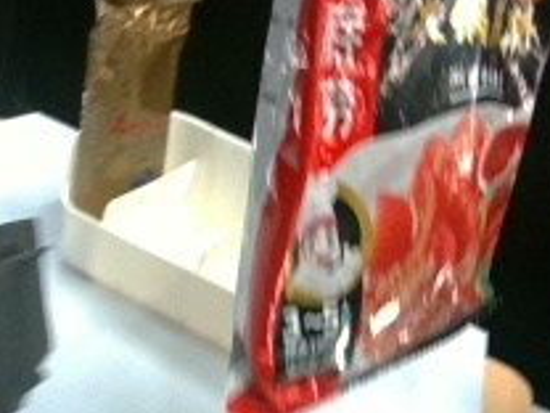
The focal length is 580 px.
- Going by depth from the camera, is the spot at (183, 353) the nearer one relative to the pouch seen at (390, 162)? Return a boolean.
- false
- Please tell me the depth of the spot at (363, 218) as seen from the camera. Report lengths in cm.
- about 18.9 cm
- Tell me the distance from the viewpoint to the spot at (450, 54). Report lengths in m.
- about 0.198 m
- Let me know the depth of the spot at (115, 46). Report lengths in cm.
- about 35.5 cm
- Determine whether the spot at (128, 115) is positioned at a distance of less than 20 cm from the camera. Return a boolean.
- false
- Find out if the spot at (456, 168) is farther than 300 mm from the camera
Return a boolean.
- false
